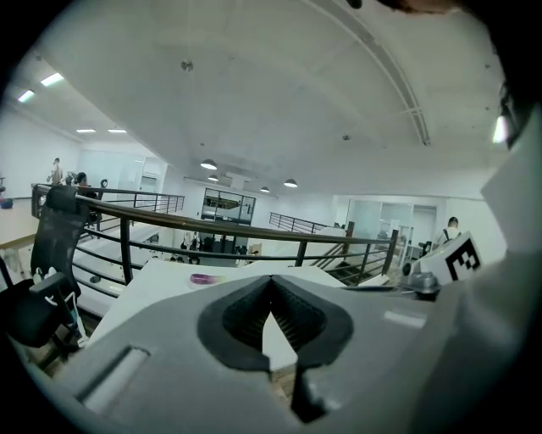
The z-distance from the camera to the spot at pixel (x=287, y=111) is 260 cm.
Measured from the camera, the spot at pixel (x=258, y=142) is 403 cm away.
For the spot at pixel (x=220, y=154) versus the spot at pixel (x=360, y=130), closer to the camera is the spot at pixel (x=360, y=130).
Out of the spot at pixel (x=223, y=157) and the spot at pixel (x=250, y=141), closest to the camera is the spot at pixel (x=250, y=141).
Looking through the camera, the spot at pixel (x=332, y=239) is about 129 cm away.
